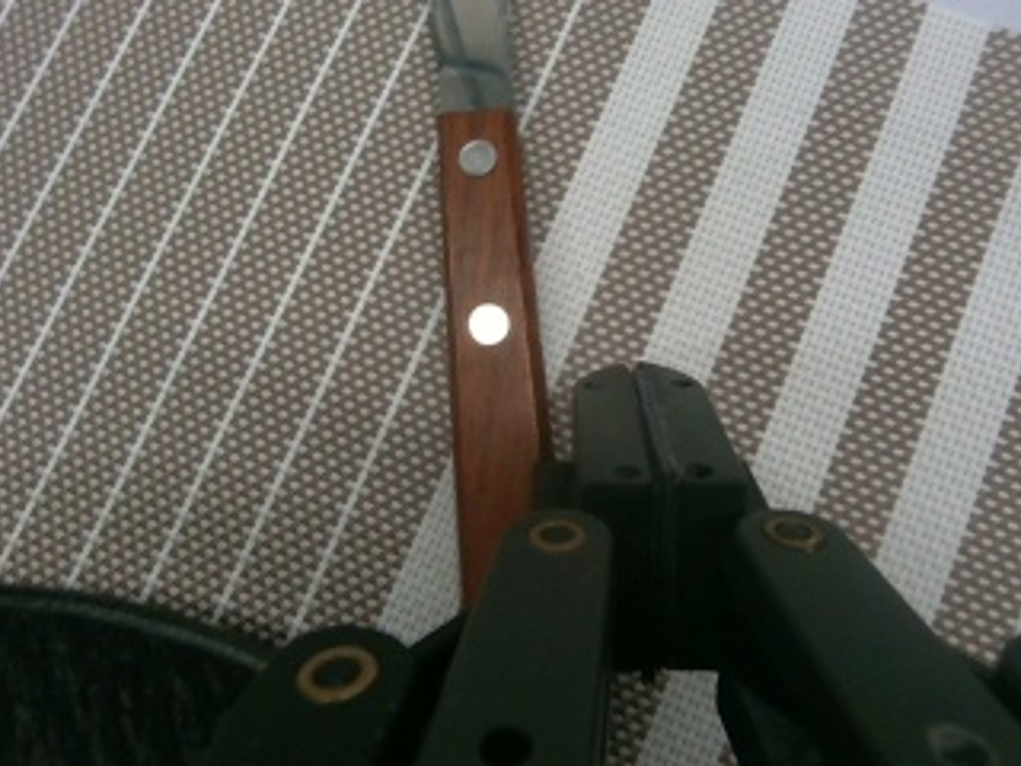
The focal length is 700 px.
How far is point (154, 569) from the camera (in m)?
0.112
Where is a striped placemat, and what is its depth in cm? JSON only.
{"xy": [888, 215], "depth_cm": 11.5}
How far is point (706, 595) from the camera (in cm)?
7.6
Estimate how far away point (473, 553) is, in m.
0.087
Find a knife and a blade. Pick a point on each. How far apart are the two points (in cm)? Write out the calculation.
Knife: pixel (499, 413), depth ≈ 9.0 cm
Blade: pixel (470, 33), depth ≈ 11.9 cm
Gap in the image plane ≈ 6.4 cm
Depth gap = 11.9 − 9.0 = 2.9 cm
Distance = √(gap in the image plane² + depth gap²) = √(6.4² + 2.9²) = 7.0 cm
